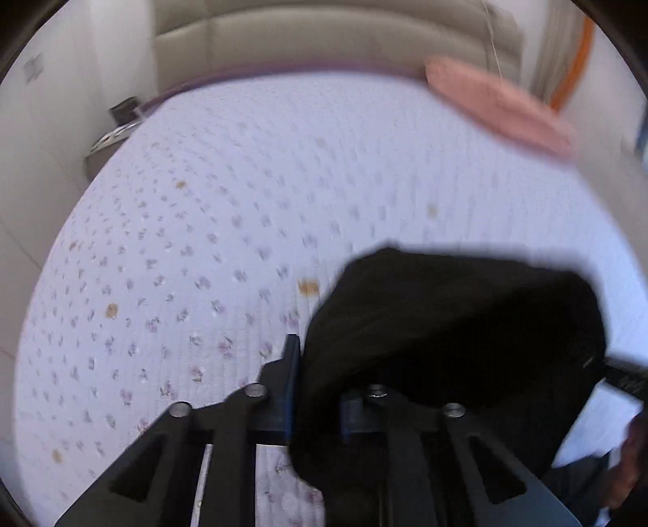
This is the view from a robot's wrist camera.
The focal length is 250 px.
Of the spot at (427,175) and the spot at (451,425), the shallower in depth is the spot at (451,425).
The spot at (358,169) lies at roughly 35.6 centimeters from the camera.
In camera coordinates, the spot at (282,407) has a depth of 7.7 centimeters.
The direct distance between the spot at (328,248) and the spot at (451,425) works out to 22.3 centimeters.
A string stretched from the spot at (222,216) to the spot at (269,124) would measure 29.2 centimeters.
Of the pair the spot at (222,216) and the spot at (269,124), the one farther out is the spot at (269,124).
The spot at (358,169) lies at a distance from the spot at (427,175) of about 11.9 centimeters.
From the viewpoint of this photo, the spot at (328,248) is 26.8 centimeters away.
